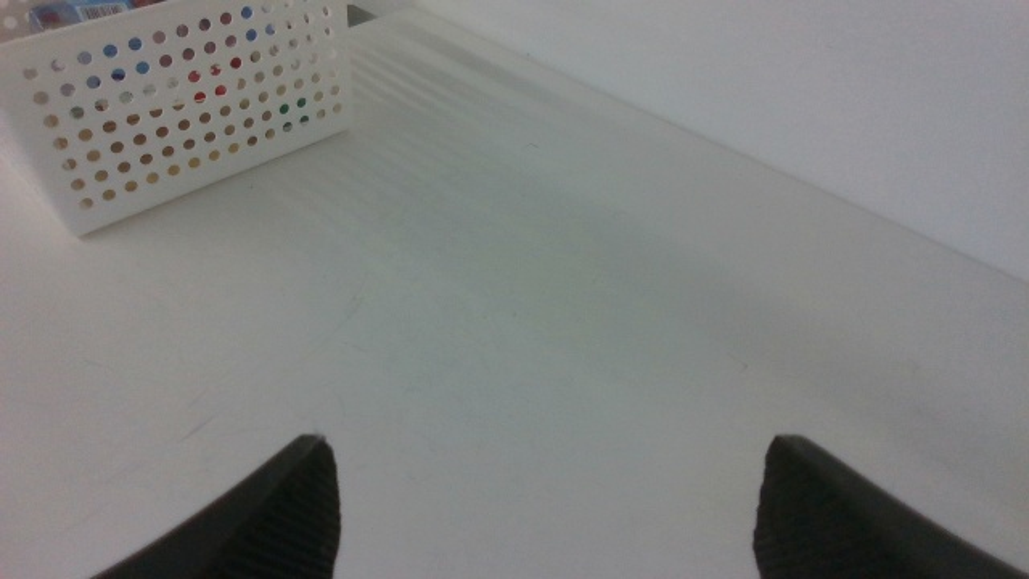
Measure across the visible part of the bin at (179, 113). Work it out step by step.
True span ≈ 24.5 cm
Edge pixels: (22, 145), (346, 51)
Span in pixels = √((346 - 22)² + (145 - 51)²) = 337 px
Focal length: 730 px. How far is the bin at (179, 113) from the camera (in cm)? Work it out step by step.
Distance = focal length · true span / span in pixels = 730 · 24.5 / 337 = 53.1 cm
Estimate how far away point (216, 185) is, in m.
0.581
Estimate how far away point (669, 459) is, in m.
0.405
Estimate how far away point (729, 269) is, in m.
0.522
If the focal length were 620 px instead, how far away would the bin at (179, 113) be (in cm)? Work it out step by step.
Distance = focal length · true span / span in pixels = 620 · 24.5 / 337 = 45.1 cm
